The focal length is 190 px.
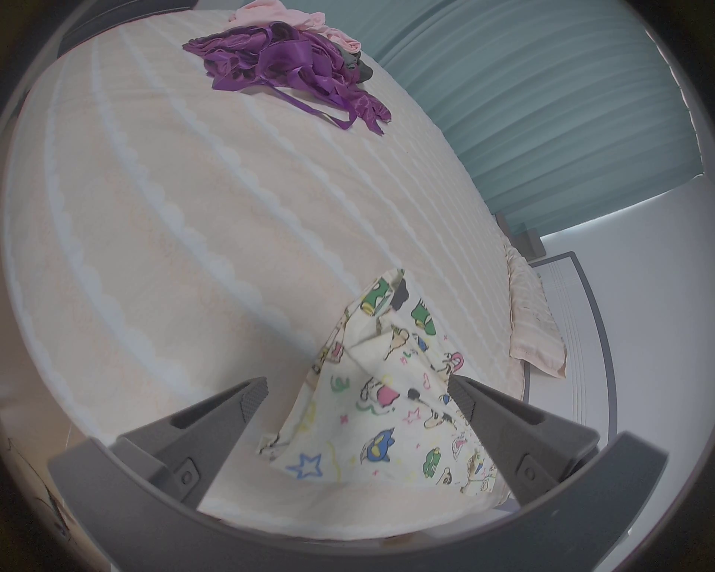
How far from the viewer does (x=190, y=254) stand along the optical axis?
0.365ft

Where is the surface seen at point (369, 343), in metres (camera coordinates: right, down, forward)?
(0.012, 0.052, 0.168)

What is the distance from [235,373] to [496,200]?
178.1cm

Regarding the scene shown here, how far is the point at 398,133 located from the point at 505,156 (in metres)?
1.154

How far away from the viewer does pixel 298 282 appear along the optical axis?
0.530 ft

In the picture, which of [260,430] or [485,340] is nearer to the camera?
[260,430]

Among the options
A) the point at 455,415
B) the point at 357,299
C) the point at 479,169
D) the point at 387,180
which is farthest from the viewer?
the point at 479,169

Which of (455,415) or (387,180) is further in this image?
(387,180)

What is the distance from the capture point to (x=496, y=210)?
51.05 inches

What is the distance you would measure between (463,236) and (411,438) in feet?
1.562

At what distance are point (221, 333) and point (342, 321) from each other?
0.333 feet

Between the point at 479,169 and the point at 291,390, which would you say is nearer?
the point at 291,390

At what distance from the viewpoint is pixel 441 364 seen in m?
0.202

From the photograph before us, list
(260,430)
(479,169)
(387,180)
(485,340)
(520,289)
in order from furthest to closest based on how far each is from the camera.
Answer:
(479,169)
(520,289)
(485,340)
(387,180)
(260,430)

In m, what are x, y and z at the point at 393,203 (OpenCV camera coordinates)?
(0.058, -0.128, 0.286)

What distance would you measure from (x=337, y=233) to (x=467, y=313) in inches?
12.57

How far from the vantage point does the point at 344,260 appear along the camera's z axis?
198mm

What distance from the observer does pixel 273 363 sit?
0.132 metres

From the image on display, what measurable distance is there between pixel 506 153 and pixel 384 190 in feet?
4.518

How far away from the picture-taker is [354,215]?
8.81 inches

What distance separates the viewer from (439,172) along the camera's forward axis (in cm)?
51.9

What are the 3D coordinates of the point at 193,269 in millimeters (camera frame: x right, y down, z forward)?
(-115, -11, 111)

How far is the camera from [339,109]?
27.7 centimetres
